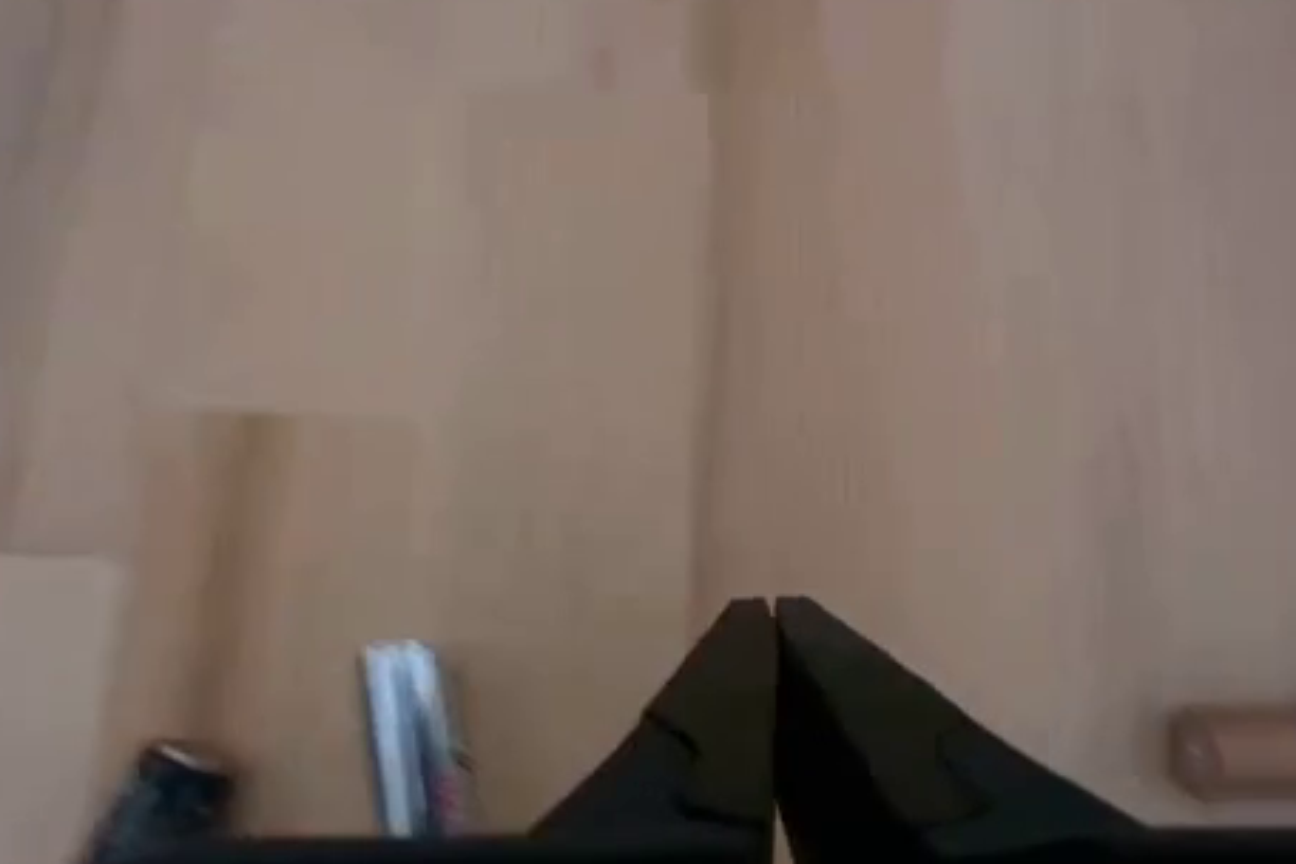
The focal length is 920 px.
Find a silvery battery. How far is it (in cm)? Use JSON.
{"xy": [416, 748], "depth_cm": 13.2}
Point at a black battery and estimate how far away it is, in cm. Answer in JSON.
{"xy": [169, 808], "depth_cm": 13.2}
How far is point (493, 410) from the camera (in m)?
0.156
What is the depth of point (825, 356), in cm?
15.9
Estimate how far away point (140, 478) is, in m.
0.153
